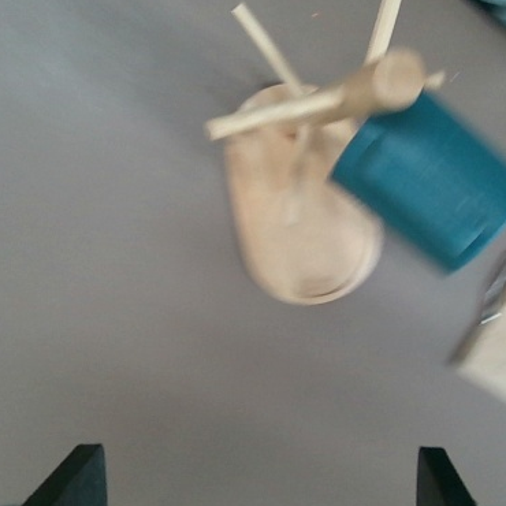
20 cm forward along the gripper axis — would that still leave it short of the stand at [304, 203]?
yes
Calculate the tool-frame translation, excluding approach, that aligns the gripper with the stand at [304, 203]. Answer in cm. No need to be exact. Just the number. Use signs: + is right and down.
[2, -10]
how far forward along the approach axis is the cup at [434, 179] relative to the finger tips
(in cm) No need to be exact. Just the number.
12
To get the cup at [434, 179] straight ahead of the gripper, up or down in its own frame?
up
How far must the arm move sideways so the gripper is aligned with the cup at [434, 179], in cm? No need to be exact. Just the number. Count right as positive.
8
